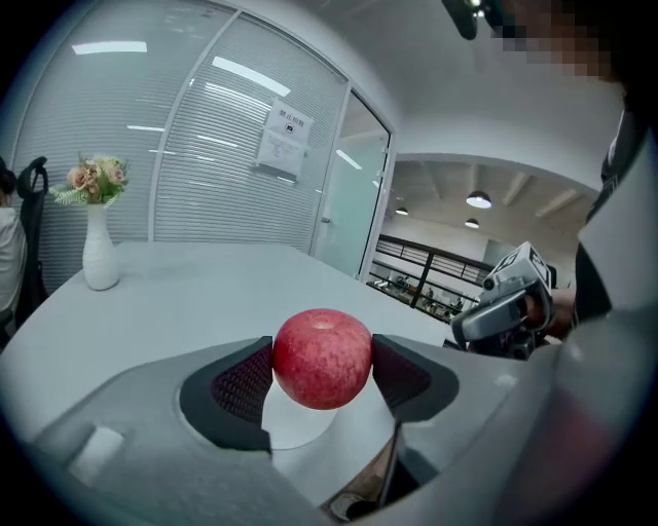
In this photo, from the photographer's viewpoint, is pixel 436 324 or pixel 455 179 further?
pixel 455 179

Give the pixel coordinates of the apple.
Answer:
(321, 358)

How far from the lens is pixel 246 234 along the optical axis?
0.914 meters

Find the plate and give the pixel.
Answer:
(290, 423)

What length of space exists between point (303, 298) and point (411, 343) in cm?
38.0

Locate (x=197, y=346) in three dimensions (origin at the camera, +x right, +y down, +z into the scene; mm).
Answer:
(-208, 135, 185)

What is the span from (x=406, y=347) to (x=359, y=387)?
0.123ft

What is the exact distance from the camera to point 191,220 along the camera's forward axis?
66.8 cm

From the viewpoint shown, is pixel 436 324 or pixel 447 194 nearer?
pixel 436 324

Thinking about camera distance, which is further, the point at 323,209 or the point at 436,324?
the point at 323,209

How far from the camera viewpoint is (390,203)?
5773mm

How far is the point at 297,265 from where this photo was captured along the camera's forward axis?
702 millimetres

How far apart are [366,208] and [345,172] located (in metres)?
0.556

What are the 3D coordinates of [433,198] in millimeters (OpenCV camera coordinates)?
(3799, -2296, 4787)

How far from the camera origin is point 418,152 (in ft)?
5.048

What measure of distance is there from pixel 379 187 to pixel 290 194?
132.3 centimetres

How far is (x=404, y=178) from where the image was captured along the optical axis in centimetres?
434.7

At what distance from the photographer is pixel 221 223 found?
79.1cm

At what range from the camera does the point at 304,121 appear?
2.888 ft
